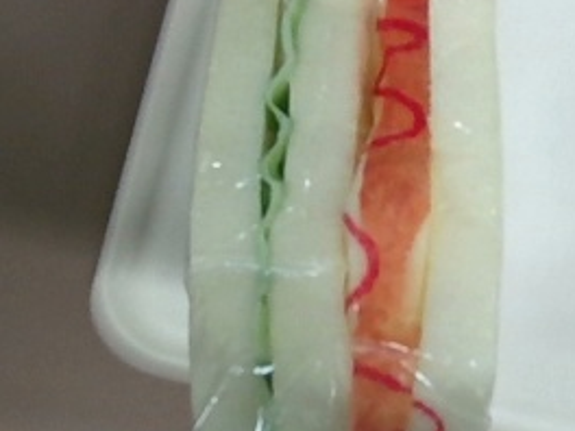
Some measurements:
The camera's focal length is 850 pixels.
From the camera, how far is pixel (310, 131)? Maybe 12.4 cm.
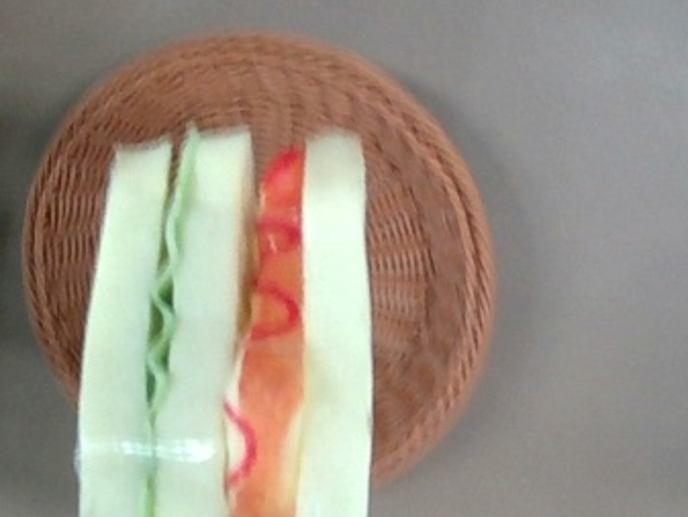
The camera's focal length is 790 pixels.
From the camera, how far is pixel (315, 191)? Maybe 14.1 cm.
